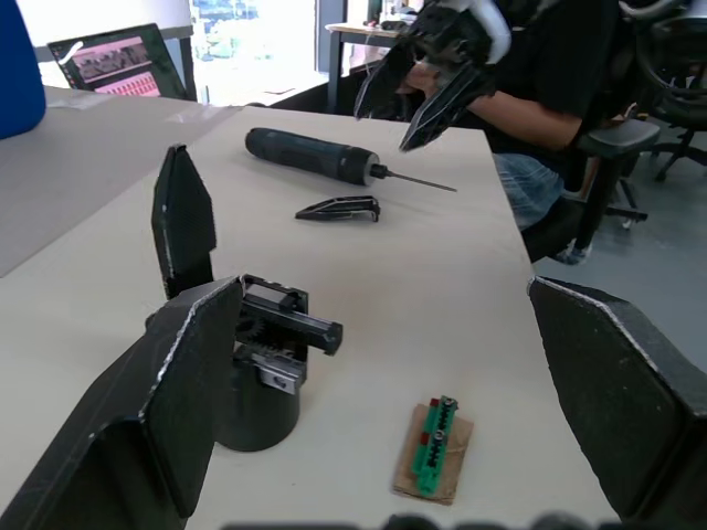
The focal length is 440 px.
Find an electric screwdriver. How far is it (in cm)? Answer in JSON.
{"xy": [343, 162], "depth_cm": 47.4}
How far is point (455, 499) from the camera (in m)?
0.195
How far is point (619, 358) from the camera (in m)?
0.070
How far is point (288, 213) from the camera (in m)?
0.418
